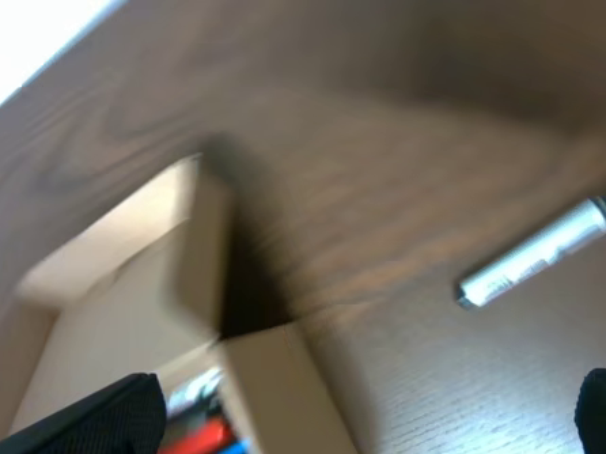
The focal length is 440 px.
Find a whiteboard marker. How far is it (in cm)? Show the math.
Location: (582, 224)
Edges: (550, 223), (567, 253)
Apparent size = sqrt((567 - 550)^2 + (253 - 223)^2) = 34 px
Actual size: about 2.1 cm
Depth = focal length * actual size / apparent size = 440 * 2.1 / 34 = 27.2 cm
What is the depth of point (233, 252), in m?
0.353
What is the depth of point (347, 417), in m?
0.317
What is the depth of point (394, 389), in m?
0.308
